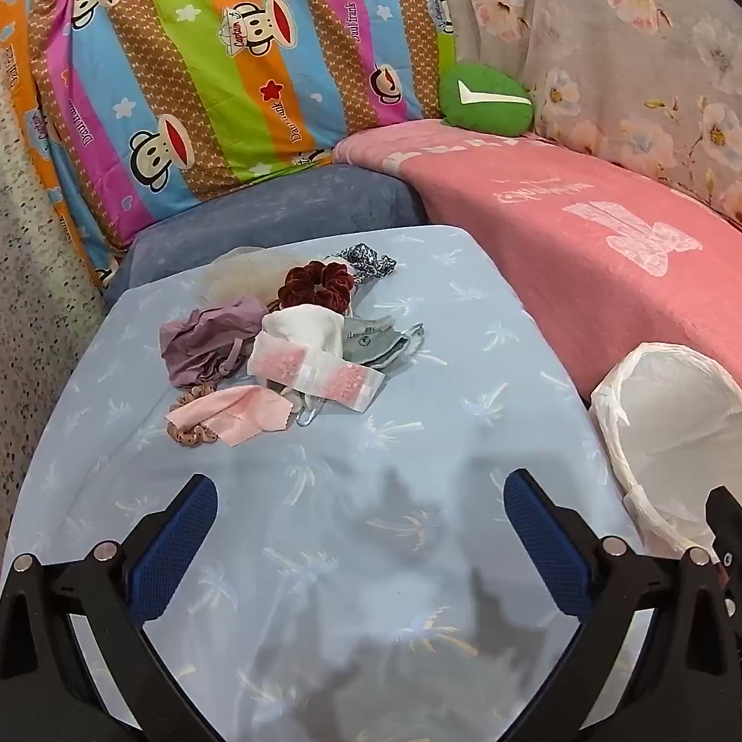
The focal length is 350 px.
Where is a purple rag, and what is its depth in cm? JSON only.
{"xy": [207, 346], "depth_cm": 34.3}
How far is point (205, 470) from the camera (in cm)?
28.7
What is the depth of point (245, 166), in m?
0.881
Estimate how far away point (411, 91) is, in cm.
92.3
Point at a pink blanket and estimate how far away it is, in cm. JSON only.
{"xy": [610, 267], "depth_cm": 37.4}
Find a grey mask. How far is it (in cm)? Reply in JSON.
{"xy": [382, 339], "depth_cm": 34.8}
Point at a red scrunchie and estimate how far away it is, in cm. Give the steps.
Location: (316, 283)
Edge pixels: (284, 284), (353, 289)
Apparent size = √((353 - 284)² + (289 - 284)²) = 69 px
Actual size ≈ 7.0 cm
Distance = focal length × actual size / apparent size = 350 × 7.0 / 69 = 35.5 cm
